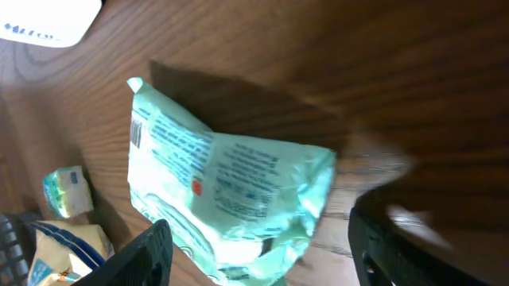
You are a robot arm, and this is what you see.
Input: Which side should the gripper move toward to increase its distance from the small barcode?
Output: right
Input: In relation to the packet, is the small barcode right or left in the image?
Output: left
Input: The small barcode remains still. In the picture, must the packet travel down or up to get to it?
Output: up
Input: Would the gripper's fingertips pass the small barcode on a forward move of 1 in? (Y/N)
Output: N
